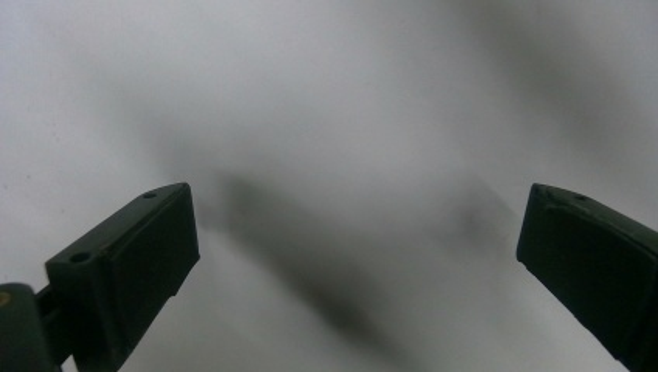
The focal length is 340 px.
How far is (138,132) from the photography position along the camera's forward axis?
10.1cm

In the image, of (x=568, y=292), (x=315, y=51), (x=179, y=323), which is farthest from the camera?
(x=179, y=323)

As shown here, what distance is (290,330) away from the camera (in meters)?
0.119

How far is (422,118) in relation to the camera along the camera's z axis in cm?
10.2

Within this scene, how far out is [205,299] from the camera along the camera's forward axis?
4.56 inches

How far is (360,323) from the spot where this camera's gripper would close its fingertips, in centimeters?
4.3

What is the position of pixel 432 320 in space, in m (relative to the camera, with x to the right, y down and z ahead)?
(0.037, 0.048, 0.119)

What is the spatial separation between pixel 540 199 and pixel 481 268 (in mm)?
42

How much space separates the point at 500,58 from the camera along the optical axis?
0.098 metres

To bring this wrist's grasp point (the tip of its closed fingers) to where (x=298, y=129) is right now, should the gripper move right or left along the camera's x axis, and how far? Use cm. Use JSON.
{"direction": "left", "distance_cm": 1.8}

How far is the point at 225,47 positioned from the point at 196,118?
0.88 inches

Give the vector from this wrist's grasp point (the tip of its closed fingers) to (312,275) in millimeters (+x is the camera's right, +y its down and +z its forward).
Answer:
(-14, 24, 2)

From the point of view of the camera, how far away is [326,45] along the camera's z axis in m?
0.096

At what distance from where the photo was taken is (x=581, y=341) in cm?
12.3

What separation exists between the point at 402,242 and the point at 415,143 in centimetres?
3.3

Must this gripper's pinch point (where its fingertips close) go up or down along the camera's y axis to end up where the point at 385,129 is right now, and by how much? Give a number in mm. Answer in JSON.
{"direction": "up", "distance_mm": 24}

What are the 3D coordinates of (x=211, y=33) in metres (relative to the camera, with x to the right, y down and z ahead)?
(-0.033, -0.043, 0.095)

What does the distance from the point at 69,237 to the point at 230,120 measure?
0.219 ft

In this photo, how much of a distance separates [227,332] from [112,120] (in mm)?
80

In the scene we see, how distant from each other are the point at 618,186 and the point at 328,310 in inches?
4.08

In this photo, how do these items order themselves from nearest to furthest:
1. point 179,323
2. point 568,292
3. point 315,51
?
point 568,292
point 315,51
point 179,323

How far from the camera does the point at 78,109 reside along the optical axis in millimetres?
99

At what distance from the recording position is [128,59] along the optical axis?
9.6cm

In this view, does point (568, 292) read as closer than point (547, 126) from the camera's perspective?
Yes

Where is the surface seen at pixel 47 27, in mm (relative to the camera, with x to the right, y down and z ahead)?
(-78, -44, 93)

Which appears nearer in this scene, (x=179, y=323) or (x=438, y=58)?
(x=438, y=58)
